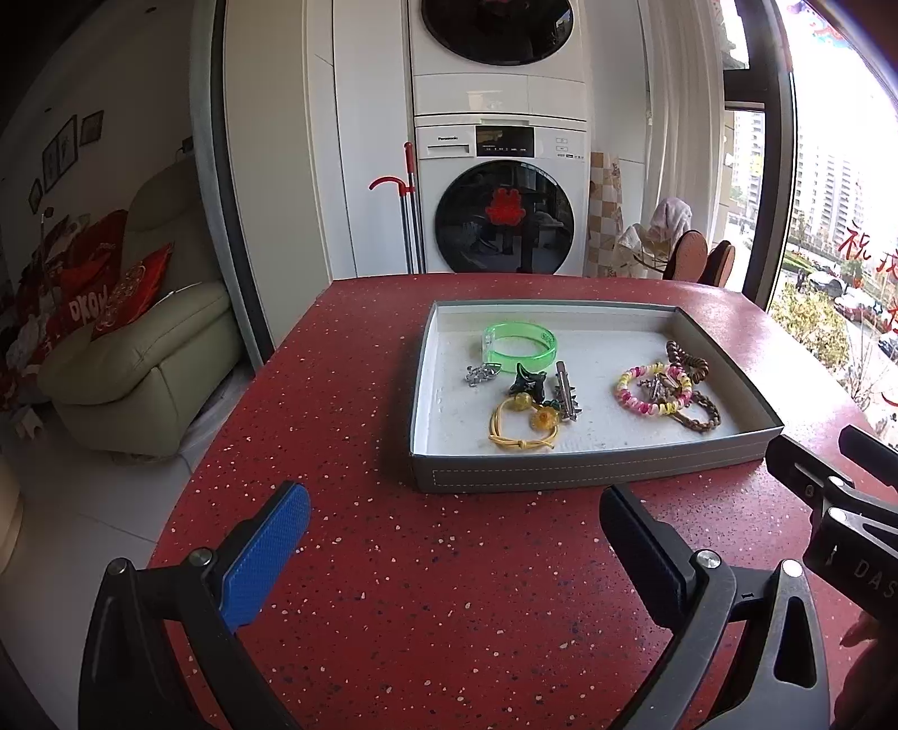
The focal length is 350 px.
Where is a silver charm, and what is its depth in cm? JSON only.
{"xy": [478, 373], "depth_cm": 29.8}
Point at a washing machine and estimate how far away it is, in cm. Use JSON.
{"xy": [503, 191], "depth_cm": 103.4}
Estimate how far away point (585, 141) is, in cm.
92.2
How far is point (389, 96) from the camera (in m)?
0.850
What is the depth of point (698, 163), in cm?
74.6
